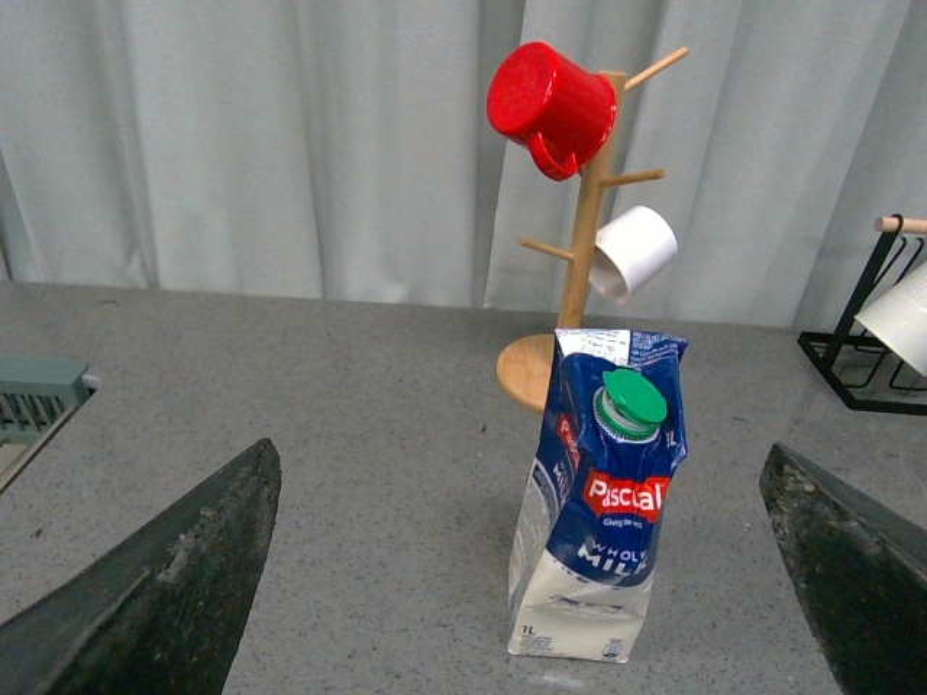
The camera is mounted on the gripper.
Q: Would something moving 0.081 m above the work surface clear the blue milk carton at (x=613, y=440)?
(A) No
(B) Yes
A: A
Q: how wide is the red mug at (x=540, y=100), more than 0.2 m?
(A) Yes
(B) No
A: B
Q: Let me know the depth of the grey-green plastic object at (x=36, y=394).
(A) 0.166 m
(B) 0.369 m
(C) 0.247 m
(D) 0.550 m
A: D
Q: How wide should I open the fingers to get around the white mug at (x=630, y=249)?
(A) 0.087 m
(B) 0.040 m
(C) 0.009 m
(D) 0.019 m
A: A
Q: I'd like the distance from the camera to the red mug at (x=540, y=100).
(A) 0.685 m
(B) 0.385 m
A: B
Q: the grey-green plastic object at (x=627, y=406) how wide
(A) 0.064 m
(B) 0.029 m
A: B
